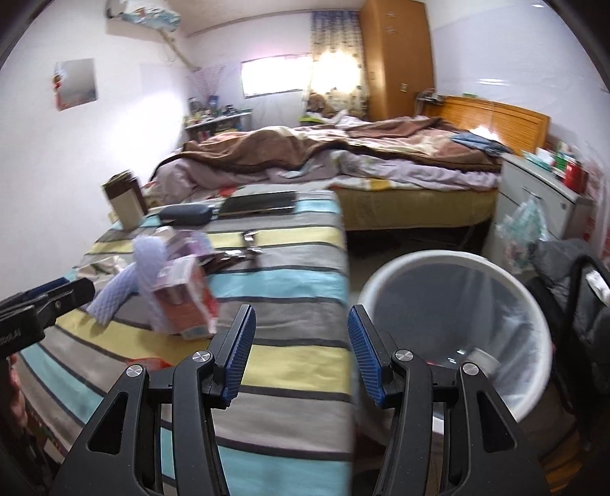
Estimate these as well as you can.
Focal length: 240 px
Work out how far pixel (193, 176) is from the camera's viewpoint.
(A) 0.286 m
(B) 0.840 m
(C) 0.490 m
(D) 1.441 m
(B) 0.840 m
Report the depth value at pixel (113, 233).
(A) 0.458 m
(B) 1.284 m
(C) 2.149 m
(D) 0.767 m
(A) 0.458 m
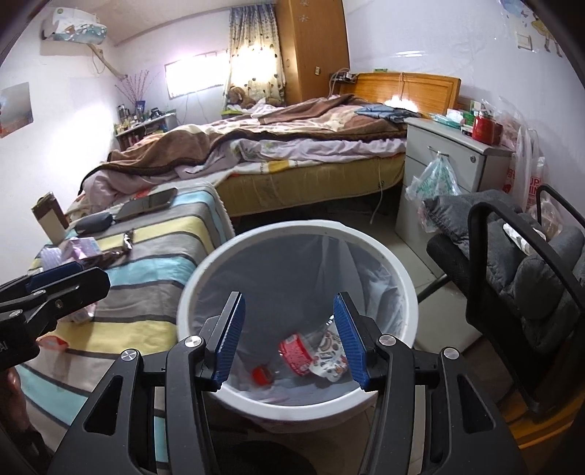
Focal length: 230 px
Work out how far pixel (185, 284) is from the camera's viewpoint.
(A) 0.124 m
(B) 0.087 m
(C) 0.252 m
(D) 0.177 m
(C) 0.252 m
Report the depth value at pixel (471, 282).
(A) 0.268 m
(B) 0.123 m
(A) 0.268 m
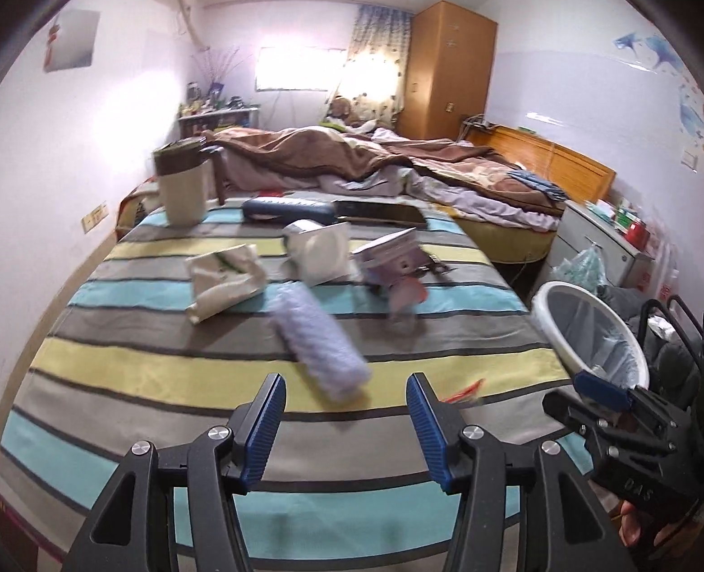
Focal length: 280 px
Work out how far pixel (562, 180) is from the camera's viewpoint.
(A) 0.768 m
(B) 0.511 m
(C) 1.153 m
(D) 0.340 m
(C) 1.153 m
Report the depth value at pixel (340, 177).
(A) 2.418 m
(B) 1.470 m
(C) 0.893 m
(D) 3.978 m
(C) 0.893 m
